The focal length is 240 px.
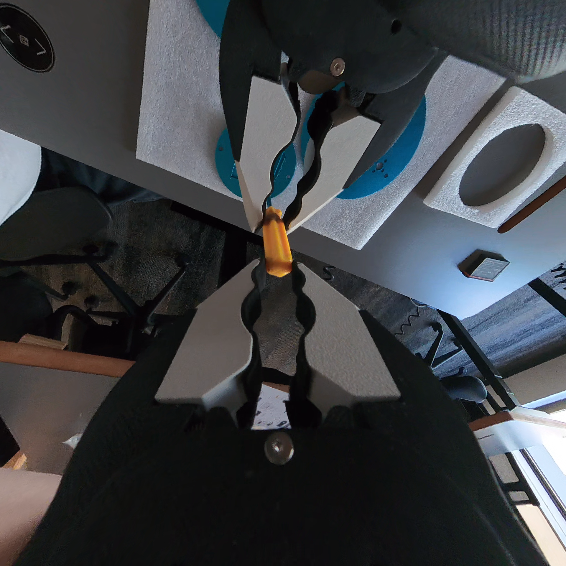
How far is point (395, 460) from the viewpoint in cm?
4.8

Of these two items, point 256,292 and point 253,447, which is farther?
point 256,292

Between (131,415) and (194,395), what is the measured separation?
0.049 feet

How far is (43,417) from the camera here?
0.477m

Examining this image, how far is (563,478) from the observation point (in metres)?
2.146

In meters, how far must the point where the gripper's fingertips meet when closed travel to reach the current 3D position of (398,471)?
0.120

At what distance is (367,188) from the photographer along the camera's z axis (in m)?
0.270

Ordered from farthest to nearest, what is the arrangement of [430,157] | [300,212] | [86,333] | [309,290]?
[86,333]
[430,157]
[300,212]
[309,290]

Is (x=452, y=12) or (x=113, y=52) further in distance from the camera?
(x=113, y=52)

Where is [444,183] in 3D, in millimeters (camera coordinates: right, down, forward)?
(180, -111, 265)

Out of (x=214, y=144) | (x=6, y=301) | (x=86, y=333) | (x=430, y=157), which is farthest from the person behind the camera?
(x=86, y=333)

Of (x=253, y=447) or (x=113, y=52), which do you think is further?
(x=113, y=52)

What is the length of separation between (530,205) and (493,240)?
2.18 inches

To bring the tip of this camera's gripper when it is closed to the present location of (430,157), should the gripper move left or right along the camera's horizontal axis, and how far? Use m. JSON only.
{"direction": "right", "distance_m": 0.160}

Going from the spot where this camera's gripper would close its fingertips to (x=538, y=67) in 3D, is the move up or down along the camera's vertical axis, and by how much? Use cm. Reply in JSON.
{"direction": "up", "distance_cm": 2.4}

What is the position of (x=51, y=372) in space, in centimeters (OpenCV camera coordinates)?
(-35.7, 13.7, 36.5)

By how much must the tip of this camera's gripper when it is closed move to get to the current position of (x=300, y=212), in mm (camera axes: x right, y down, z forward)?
(14, -35, 10)

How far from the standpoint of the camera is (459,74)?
0.678ft

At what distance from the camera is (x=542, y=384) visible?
2.220 metres

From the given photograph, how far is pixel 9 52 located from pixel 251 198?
21.7 centimetres

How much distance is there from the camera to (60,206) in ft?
1.167

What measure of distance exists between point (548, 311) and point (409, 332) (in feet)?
3.343

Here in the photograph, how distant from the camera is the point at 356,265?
358 mm

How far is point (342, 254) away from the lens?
1.118 ft

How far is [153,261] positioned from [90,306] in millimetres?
464

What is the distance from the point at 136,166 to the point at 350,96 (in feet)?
0.723

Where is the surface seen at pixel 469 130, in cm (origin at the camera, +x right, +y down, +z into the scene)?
(19.0, -15.5, 24.1)
